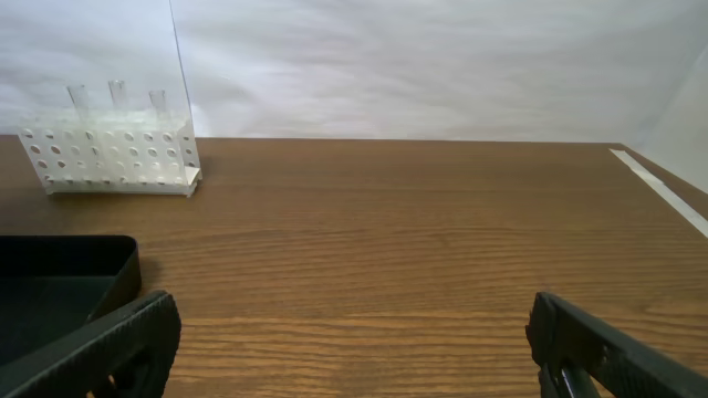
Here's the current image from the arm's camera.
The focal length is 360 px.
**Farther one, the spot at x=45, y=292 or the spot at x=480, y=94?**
The spot at x=480, y=94.

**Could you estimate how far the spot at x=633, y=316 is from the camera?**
324 mm.

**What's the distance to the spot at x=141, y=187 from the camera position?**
443 mm.

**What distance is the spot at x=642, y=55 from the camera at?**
587 mm.

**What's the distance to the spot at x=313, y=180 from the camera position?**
503 mm.

